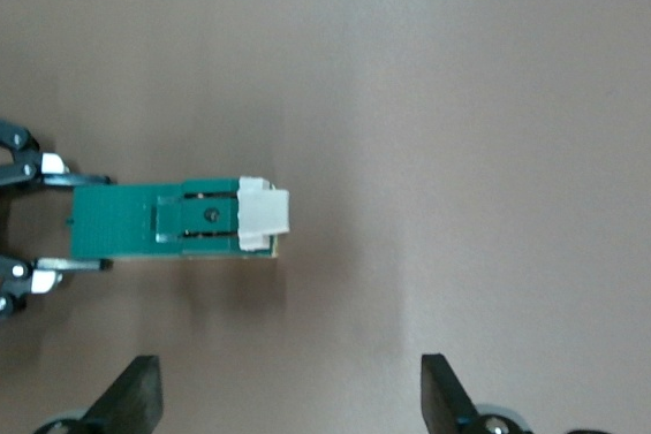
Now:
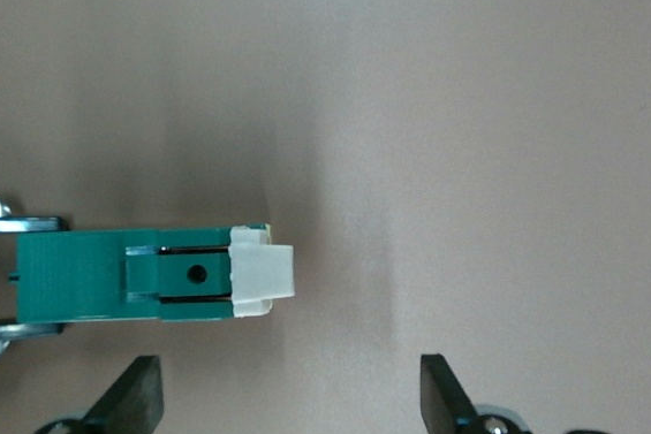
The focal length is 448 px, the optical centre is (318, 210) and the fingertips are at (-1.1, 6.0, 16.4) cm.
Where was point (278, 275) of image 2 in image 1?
[276, 214]
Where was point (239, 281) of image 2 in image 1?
[244, 219]
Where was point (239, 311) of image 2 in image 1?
[243, 244]
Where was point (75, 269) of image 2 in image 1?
[117, 214]
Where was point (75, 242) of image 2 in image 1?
[118, 193]
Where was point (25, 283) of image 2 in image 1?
[78, 226]
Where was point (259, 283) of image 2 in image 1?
[260, 220]
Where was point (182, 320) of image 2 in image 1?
[200, 254]
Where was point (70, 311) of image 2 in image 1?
[111, 248]
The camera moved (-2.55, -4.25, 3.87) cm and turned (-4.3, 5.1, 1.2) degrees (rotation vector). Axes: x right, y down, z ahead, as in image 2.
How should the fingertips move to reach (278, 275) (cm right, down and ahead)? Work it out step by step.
Match in image 1: (276, 214)
Lens distortion: small
Corrected for the turn = (276, 214) rotated by (4.3, -5.1, -1.2) degrees = (235, 181)
Parallax in y = 181 - 275 = -94 px
Pixels from centre = 181 - 210 = -29 px
Depth = (focal length × move down - pixels from centre × move ahead) / parallax = (448 × (-4.25) - (-29) × 3.87) / (-94) = (-1904 - (-112.23)) / (-94) = -1791.77 / (-94) = 19.1 cm
Right of the camera = (x - centre x) × depth / focal length = (278 - 318) × 19.1 / 448 = -1.7 cm
Down from the camera = (y - centre y) × depth / focal length = (275 - 210) × 19.1 / 448 = 2.8 cm
From the fingertips = (right, down, depth) - fingertips = (-1.7, 2.8, 19.1) - (-1.1, 6.0, 16.4) = (-0.6, -3.2, 2.7) cm
Between the fingers? no
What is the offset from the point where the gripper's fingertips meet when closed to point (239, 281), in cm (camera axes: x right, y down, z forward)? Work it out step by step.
Match in image 1: (244, 219)
Lens distortion: small
Corrected for the turn = (244, 219) rotated by (4.3, -5.1, -1.2) degrees = (202, 187)
Parallax in y = 187 - 281 = -94 px
Pixels from centre = 187 - 210 = -23 px
Depth = (focal length × move down - pixels from centre × move ahead) / parallax = (448 × (-4.25) - (-23) × 3.87) / (-94) = (-1904 - (-89.01)) / (-94) = -1814.99 / (-94) = 19.3 cm
Right of the camera = (x - centre x) × depth / focal length = (239 - 318) × 19.3 / 448 = -3.4 cm
Down from the camera = (y - centre y) × depth / focal length = (281 - 210) × 19.3 / 448 = 3.1 cm
From the fingertips = (right, down, depth) - fingertips = (-3.4, 3.1, 19.3) - (-1.1, 6.0, 16.4) = (-2.3, -2.9, 2.9) cm
Between the fingers? no
